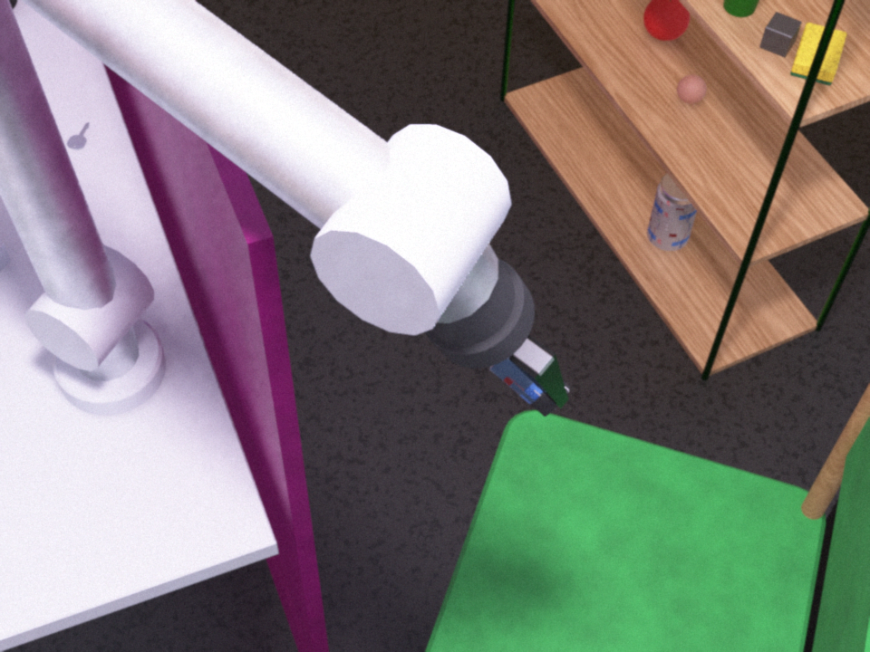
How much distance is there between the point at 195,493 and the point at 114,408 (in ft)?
0.460

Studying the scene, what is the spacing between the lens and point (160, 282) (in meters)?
1.568

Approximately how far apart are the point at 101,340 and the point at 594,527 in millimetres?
643

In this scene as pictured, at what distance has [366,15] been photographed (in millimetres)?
2782

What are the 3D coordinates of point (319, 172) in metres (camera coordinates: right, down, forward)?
(-0.074, -0.099, 0.821)

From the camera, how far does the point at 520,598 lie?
1.526 meters

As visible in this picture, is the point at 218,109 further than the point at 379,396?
No

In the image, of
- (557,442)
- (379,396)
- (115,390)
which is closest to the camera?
(115,390)

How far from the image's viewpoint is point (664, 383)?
2.251m

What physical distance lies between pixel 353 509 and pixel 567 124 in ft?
3.127

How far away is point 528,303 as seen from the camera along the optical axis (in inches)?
36.83

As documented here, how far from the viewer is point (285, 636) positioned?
77.61 inches

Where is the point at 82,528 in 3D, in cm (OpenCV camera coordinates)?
(-38.1, 21.9, 137.7)

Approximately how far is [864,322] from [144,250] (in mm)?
1369

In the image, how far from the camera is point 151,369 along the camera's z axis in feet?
4.769

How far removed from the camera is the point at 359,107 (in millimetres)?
2623

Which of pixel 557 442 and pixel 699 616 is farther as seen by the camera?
pixel 557 442

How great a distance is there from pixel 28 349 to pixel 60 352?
0.141 m

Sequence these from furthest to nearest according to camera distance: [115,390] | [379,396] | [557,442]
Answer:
1. [379,396]
2. [557,442]
3. [115,390]

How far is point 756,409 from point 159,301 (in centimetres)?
113.3

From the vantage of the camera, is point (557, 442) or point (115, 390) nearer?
point (115, 390)

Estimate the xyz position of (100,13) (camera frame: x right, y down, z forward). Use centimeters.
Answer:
(-22.6, -21.1, 85.9)

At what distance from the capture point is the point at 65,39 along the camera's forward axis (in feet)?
5.942
